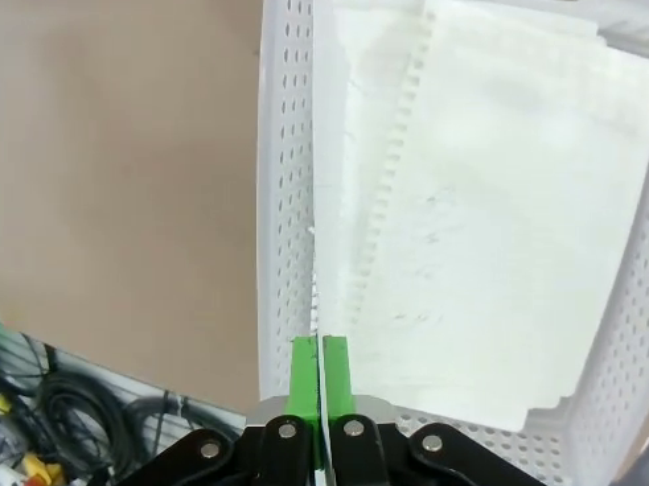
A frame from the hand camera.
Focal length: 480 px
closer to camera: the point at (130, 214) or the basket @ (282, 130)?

the basket @ (282, 130)

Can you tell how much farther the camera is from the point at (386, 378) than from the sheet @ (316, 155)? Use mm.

around 66 millimeters

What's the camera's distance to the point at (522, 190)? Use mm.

around 252 millimeters

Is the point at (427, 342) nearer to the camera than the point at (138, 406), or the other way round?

the point at (427, 342)

